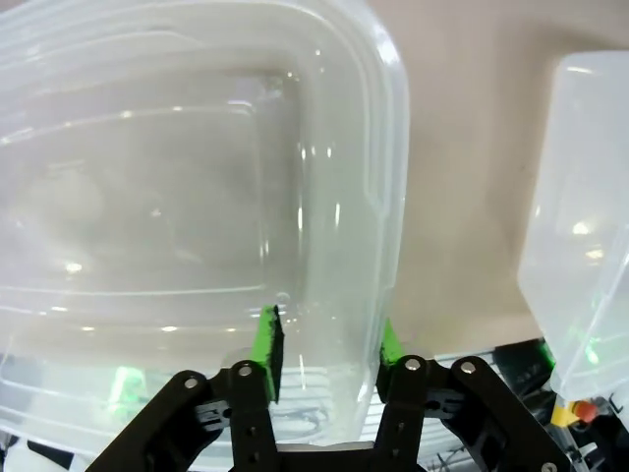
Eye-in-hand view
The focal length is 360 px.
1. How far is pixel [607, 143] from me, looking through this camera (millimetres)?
181 millimeters
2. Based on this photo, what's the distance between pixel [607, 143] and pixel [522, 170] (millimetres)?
82 millimeters
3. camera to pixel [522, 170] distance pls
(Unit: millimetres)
189 millimeters
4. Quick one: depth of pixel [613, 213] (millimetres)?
210 millimeters
